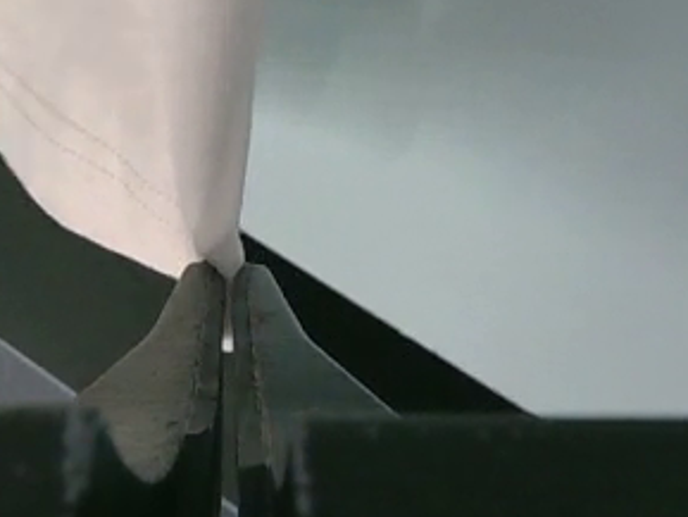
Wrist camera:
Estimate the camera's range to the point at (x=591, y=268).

Approximately 0.195 meters.

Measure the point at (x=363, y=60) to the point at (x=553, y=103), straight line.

Approximately 0.038 meters.

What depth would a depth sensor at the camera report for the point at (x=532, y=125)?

Approximately 0.177 meters.

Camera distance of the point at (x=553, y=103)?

Approximately 0.171 meters.

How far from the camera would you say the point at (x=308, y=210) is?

Approximately 0.228 meters.

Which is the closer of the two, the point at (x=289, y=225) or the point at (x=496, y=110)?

The point at (x=496, y=110).

